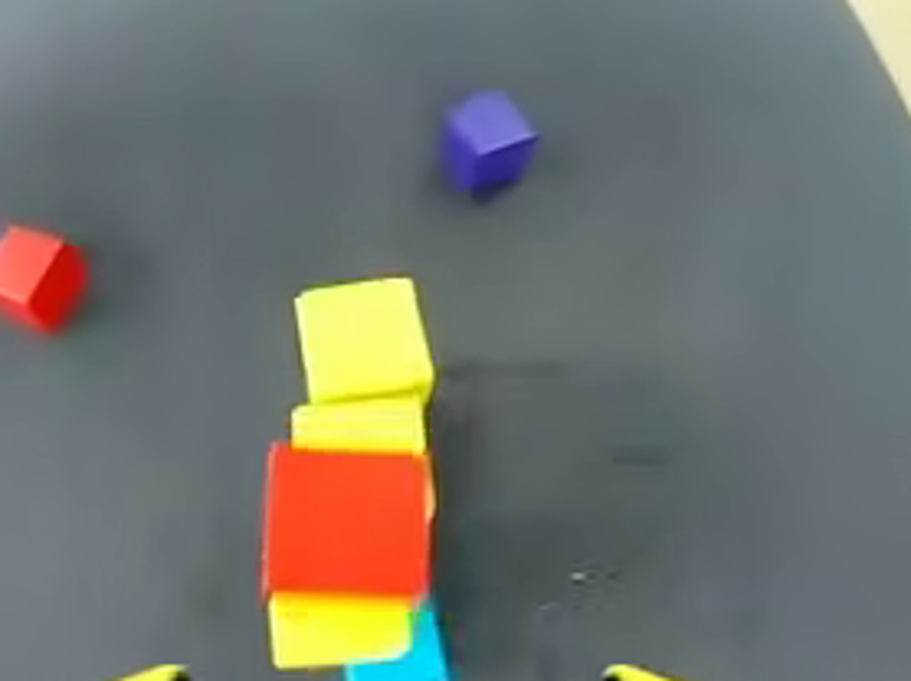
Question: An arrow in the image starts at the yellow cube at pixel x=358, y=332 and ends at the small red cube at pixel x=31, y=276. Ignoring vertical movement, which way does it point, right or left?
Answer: Left.

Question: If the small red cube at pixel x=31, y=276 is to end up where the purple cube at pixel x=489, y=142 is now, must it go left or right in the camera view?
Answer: Right.

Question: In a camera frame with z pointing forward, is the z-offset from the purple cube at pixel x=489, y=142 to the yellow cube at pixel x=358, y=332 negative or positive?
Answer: Negative.

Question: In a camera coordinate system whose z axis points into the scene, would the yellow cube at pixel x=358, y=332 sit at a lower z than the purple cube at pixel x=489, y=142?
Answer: Yes.

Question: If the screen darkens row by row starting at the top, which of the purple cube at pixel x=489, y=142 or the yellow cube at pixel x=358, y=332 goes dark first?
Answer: The purple cube.

